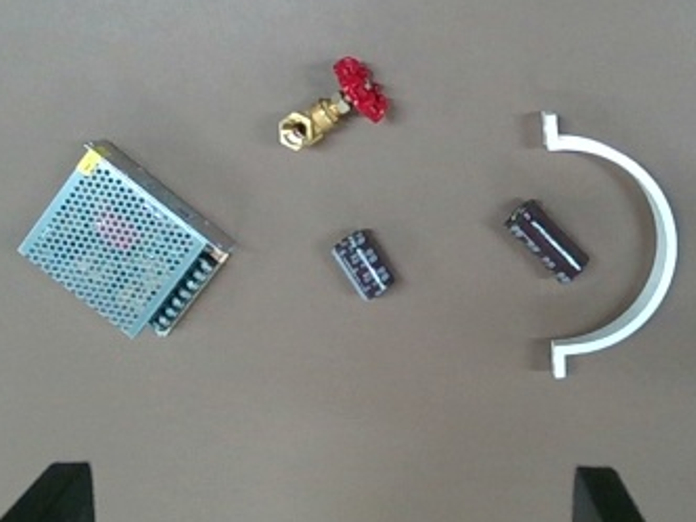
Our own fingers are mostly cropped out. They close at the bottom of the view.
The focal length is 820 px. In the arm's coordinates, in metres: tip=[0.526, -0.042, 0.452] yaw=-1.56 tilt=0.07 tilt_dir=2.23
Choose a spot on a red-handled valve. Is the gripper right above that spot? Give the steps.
Red-handled valve: at (336, 107)
Going straight down, the gripper lands at: (404, 206)
Offset right in the picture: about -0.046 m
Offset up in the picture: about 0.076 m
Picture right, in the arm's axes = (cos(yaw), sin(yaw)) = (cos(-1.56), sin(-1.56)) = (0.011, -1.000)
Picture up, in the arm's axes = (-sin(yaw), cos(yaw)) = (1.000, 0.011)
Move = offset right * picture right + offset up * picture up = -0.046 * (0.011, -1.000) + 0.076 * (1.000, 0.011) = (0.075, 0.047) m
Goal = tip + move = (0.526, -0.042) + (0.075, 0.047) = (0.601, 0.005) m
Length of the move = sqrt(0.075^2 + 0.047^2) = 0.089 m
Lined up (within 0.02 m)? 0.089 >= 0.02, so no
